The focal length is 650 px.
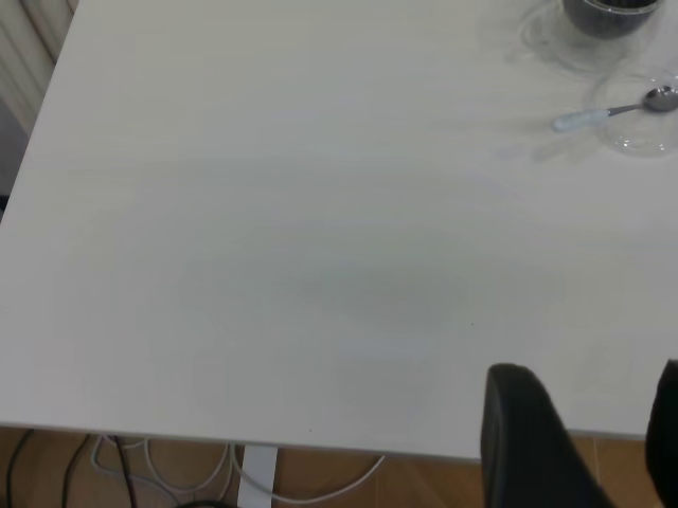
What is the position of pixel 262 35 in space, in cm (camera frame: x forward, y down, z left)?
(60.2, -20.9, 7.7)

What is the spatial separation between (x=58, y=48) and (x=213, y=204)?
31.7 centimetres

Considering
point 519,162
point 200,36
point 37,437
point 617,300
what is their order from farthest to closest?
point 37,437, point 200,36, point 519,162, point 617,300

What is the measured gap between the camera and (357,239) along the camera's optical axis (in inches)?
20.15

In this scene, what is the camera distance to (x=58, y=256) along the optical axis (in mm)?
513

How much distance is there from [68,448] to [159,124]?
962 mm

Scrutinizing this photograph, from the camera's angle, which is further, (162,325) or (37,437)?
(37,437)

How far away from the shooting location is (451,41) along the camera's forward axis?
0.59 meters

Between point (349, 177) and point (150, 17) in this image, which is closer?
point (349, 177)

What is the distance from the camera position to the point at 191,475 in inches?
49.80

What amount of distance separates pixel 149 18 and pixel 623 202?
1.484 ft

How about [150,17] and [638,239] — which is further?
[150,17]

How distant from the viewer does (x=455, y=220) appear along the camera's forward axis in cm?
51.7

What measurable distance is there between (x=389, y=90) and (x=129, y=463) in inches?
39.49

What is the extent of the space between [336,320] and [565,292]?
0.566 ft

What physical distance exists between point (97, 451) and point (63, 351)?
35.91 inches

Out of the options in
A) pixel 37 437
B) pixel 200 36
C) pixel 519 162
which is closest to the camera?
pixel 519 162

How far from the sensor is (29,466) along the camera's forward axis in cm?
128.1

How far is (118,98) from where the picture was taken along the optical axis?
1.887 ft

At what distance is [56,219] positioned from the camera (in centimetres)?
52.6

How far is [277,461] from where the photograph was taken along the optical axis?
49.11 inches

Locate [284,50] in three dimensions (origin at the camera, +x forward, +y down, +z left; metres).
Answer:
(0.594, -0.193, 0.056)

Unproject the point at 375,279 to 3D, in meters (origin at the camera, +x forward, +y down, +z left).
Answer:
(0.497, 0.014, -0.023)
